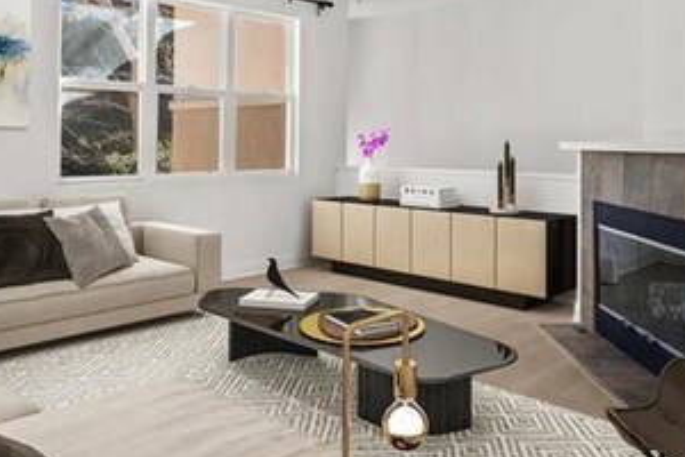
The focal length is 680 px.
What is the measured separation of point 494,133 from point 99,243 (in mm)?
3697

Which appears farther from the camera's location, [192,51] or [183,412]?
[192,51]

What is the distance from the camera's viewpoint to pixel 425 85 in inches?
258

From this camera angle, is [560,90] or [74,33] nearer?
[74,33]

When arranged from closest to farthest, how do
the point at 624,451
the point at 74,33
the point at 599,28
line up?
the point at 624,451, the point at 74,33, the point at 599,28

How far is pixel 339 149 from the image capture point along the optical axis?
6188 millimetres

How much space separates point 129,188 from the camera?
483 centimetres

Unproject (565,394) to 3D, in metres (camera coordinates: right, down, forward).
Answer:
(1.00, 0.73, 3.13)

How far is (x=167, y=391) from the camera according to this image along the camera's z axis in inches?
81.0

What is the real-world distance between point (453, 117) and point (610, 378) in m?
3.63

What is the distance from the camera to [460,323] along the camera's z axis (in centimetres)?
429

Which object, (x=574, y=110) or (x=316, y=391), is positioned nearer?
(x=316, y=391)

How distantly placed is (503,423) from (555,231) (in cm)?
208

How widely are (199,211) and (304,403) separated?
2.58 metres

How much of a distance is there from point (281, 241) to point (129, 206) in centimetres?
162

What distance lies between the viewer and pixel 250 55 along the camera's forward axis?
5.57 metres

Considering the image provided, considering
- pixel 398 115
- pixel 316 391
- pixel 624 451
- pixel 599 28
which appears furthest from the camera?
pixel 398 115

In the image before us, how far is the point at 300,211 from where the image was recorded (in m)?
5.98

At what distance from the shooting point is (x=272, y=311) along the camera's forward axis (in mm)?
3202

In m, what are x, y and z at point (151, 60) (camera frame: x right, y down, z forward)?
(-1.39, -1.24, 4.87)

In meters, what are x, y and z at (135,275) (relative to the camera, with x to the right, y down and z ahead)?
(-1.18, 0.25, 3.94)

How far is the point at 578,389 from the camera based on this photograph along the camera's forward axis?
125 inches

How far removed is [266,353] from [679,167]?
2.17 m
